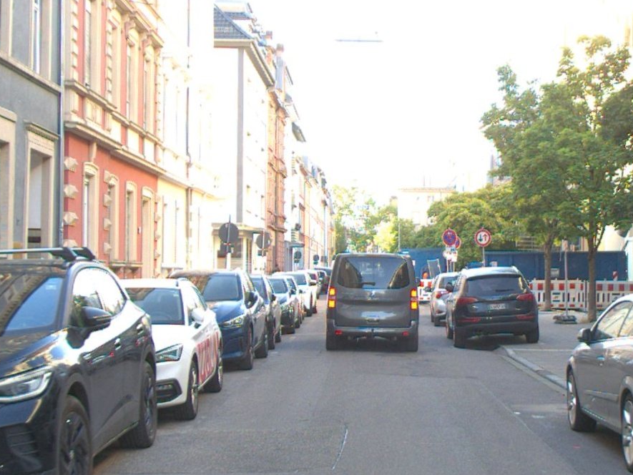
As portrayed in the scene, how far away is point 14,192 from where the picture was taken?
21.0 m

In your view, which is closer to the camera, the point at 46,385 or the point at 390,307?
the point at 46,385

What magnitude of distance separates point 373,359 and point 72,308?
40.2 feet

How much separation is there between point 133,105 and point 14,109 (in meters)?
11.2

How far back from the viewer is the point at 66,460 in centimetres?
724

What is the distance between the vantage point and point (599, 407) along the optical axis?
12.0 meters

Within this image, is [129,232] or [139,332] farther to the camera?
[129,232]

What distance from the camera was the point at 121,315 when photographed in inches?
382

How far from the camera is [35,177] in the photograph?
23.4 m

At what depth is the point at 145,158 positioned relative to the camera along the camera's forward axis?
3302cm

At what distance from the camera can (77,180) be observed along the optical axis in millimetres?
24810

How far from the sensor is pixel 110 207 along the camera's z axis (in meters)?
29.5

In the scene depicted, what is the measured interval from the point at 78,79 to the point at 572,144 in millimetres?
18448

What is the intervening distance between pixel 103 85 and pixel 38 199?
4.56m

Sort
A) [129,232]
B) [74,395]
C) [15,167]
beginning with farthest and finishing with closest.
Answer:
[129,232]
[15,167]
[74,395]

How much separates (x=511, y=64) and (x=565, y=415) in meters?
29.9

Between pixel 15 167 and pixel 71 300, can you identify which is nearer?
pixel 71 300

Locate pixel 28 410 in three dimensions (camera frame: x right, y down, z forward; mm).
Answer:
(-1720, 989, 7051)

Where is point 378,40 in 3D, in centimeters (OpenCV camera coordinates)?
(165, -496, 3055)

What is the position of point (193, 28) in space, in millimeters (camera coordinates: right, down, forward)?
(-4286, -6962, 41187)

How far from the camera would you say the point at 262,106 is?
7170 centimetres

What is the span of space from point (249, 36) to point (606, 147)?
130ft

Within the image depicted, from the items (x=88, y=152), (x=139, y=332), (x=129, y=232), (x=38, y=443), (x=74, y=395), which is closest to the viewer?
(x=38, y=443)
